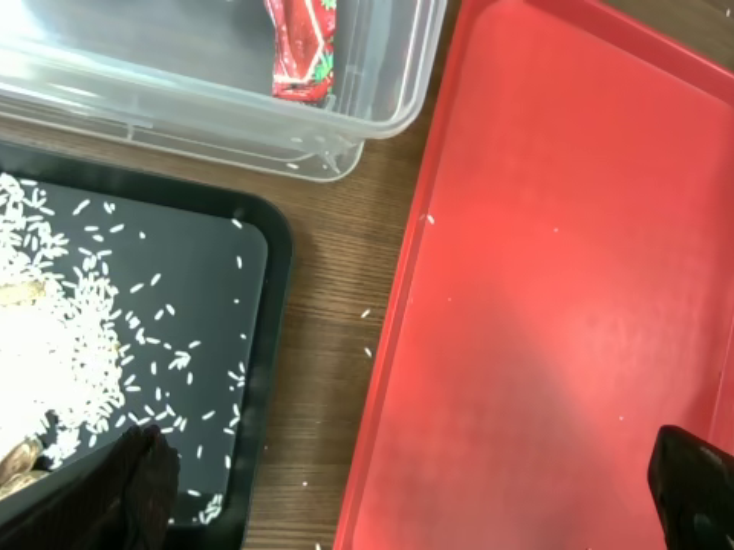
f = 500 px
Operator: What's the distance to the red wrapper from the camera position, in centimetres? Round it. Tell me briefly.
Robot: The red wrapper sits about 26 cm away.
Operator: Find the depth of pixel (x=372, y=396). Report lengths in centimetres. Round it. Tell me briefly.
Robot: It's about 29 cm away.
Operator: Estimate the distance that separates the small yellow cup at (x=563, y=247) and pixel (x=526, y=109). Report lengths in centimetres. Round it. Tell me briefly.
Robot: I don't see the small yellow cup anywhere in the frame.
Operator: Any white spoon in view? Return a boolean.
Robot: false
